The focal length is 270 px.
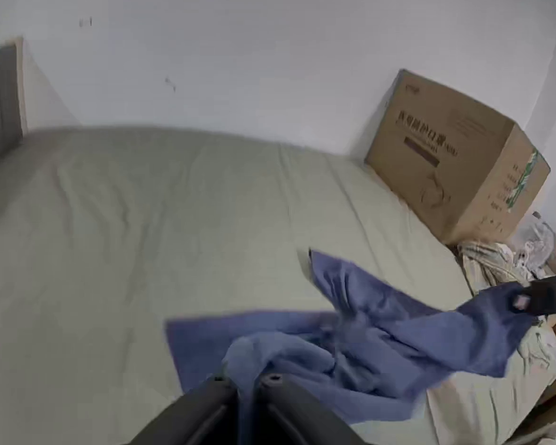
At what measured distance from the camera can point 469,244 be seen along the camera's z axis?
795 mm

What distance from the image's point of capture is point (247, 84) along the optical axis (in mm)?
932

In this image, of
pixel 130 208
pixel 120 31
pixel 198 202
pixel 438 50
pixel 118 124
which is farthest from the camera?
pixel 438 50

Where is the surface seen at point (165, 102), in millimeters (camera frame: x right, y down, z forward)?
(-395, -454, 874)

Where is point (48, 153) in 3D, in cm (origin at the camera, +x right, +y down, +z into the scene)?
(-67.7, -23.4, 59.5)

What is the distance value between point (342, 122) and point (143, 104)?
824 millimetres

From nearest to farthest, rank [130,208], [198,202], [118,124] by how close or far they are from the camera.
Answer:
1. [130,208]
2. [198,202]
3. [118,124]

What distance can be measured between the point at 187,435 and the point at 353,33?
1.210 m

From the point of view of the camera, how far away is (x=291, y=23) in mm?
819

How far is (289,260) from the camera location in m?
0.521

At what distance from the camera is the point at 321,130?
1136 mm

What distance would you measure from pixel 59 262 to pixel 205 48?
0.826 metres

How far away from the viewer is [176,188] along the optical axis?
609 millimetres

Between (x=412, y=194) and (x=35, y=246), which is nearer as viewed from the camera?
(x=35, y=246)

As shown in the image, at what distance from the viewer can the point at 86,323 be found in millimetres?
287

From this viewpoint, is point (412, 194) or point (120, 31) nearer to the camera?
point (120, 31)

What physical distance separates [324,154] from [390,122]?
1.182 ft

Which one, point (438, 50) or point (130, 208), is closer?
point (130, 208)

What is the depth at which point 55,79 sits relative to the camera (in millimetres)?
658

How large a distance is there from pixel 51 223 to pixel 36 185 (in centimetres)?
18.3

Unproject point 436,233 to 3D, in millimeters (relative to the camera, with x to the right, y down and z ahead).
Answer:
(578, 24, 877)

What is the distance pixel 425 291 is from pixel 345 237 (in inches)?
9.52

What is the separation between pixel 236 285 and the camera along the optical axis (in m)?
0.431
